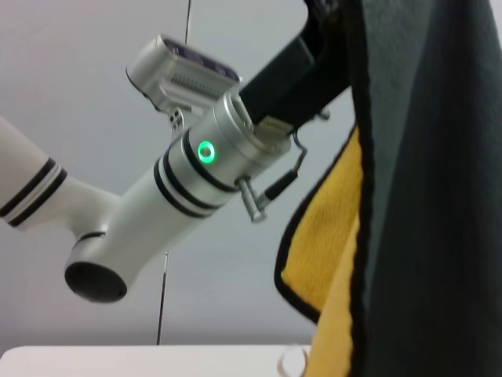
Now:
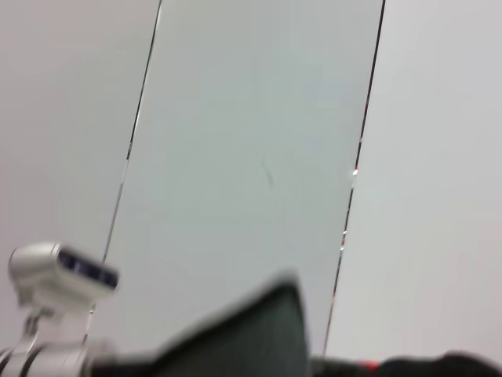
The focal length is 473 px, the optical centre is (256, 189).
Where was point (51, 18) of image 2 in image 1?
out of view
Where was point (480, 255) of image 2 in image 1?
out of view
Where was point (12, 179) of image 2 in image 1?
[76, 107]
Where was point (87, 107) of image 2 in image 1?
[137, 25]
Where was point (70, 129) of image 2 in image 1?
[124, 50]
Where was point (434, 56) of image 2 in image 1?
out of view
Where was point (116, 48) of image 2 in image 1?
out of view
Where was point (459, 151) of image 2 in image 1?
out of view
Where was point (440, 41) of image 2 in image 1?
out of view
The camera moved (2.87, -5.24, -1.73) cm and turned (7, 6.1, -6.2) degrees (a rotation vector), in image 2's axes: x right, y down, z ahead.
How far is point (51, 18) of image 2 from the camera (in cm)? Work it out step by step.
In image 1: out of view, so can't triangulate
Depth ≈ 70.6 cm
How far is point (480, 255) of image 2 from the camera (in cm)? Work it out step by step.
In image 1: out of view, so can't triangulate
Depth ≈ 66.4 cm
